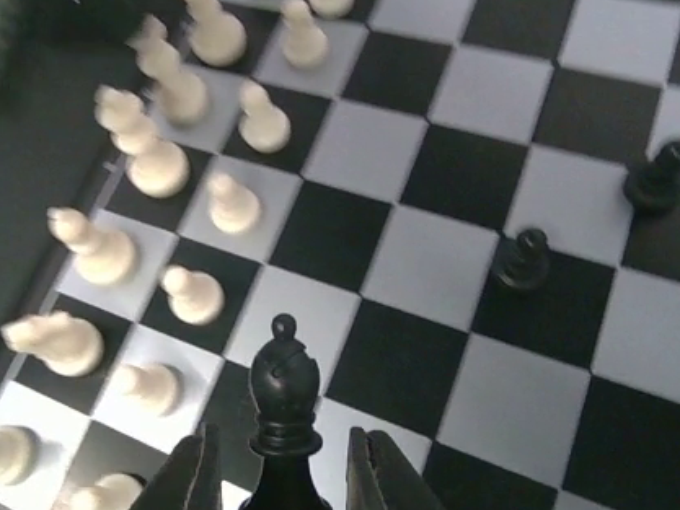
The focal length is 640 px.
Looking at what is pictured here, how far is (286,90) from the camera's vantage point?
0.221m

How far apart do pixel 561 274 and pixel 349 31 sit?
0.363 ft

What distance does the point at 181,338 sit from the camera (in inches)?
7.55

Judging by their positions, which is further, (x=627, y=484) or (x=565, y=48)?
(x=565, y=48)

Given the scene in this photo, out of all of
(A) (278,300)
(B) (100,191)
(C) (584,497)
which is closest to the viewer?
(C) (584,497)

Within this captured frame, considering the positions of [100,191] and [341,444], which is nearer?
[341,444]

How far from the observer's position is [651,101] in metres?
0.205

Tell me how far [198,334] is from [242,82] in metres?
0.092

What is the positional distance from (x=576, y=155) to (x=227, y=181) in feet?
0.346

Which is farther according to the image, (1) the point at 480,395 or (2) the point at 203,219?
(2) the point at 203,219

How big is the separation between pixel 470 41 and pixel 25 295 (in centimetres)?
17.7

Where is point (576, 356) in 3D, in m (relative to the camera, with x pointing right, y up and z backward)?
(0.063, -0.027, -0.179)

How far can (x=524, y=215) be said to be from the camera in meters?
0.195

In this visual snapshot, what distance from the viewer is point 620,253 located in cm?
18.9

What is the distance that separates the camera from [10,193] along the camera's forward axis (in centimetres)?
23.5

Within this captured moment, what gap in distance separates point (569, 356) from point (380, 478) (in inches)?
4.61

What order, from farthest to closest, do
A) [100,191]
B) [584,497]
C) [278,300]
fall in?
1. [100,191]
2. [278,300]
3. [584,497]

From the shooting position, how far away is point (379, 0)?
232mm

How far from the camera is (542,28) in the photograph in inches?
8.66

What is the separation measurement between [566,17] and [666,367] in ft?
0.386

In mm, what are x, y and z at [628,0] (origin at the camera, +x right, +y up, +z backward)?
(95, 84, -220)

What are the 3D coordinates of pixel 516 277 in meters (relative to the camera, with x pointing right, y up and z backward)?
(0.048, -0.006, -0.183)

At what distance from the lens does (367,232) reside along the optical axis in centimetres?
19.8
